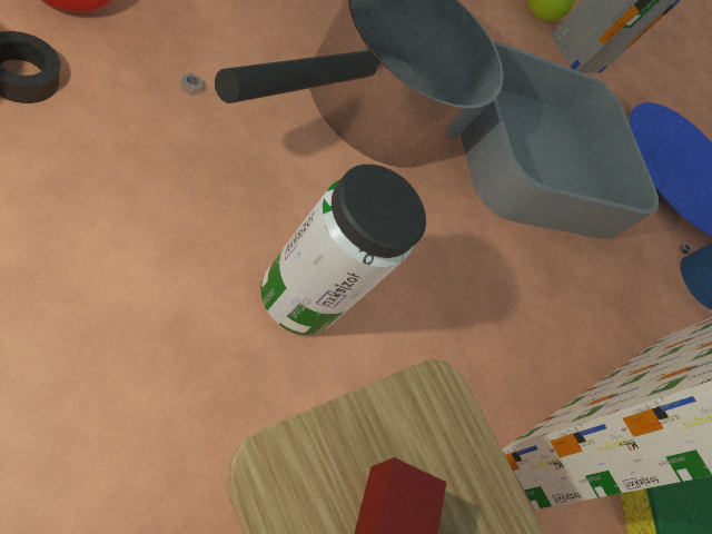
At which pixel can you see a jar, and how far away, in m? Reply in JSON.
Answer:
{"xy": [343, 248], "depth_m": 0.354}

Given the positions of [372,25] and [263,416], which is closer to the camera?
[263,416]

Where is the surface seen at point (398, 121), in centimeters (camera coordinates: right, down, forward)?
(3.9, -13.1, 53.4)

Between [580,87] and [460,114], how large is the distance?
0.308 meters

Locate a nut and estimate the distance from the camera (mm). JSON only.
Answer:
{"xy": [193, 80], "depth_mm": 515}

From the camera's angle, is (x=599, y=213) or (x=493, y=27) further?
(x=493, y=27)

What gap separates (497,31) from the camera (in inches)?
31.85

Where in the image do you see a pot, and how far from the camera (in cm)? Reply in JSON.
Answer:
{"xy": [382, 99], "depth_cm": 52.0}

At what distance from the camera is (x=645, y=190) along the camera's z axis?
2.281ft

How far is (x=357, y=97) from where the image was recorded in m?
0.533

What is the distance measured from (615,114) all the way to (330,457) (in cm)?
65.5

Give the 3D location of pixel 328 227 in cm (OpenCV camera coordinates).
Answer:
(-1.6, -2.4, 35.6)

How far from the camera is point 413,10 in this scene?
2.038ft

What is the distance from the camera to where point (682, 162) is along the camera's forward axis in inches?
34.46

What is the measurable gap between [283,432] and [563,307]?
0.432 meters

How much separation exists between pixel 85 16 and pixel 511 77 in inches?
18.70

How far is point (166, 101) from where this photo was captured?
49.7 cm

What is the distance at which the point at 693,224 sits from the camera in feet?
2.555

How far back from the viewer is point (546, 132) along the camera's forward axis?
0.743 meters

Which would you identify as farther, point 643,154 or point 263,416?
point 643,154
